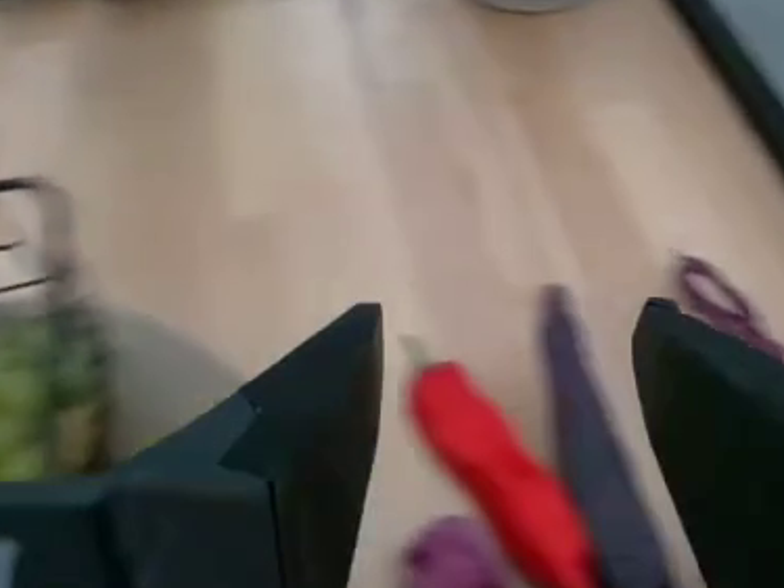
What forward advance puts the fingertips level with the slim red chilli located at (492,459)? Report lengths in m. 0.151
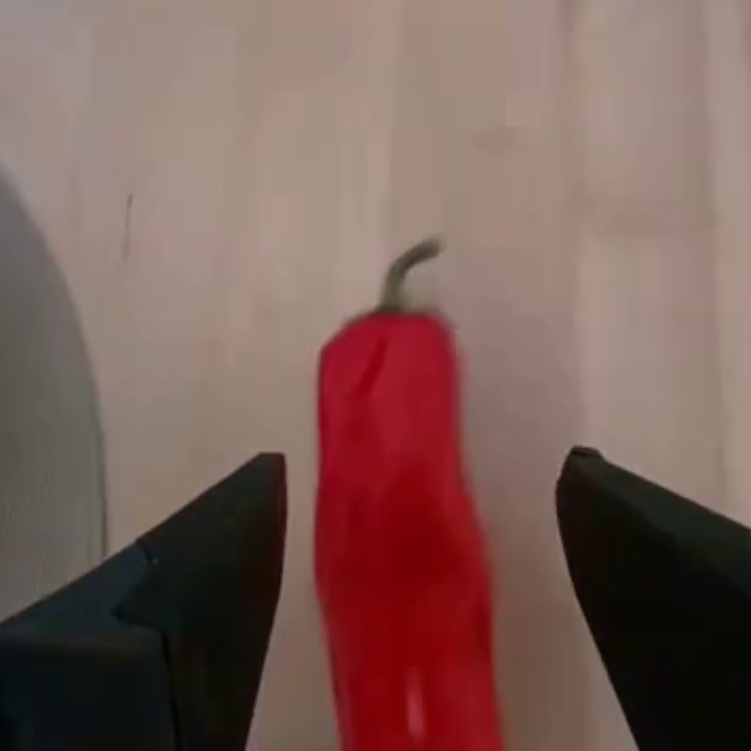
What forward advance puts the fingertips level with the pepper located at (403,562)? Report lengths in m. 0.008
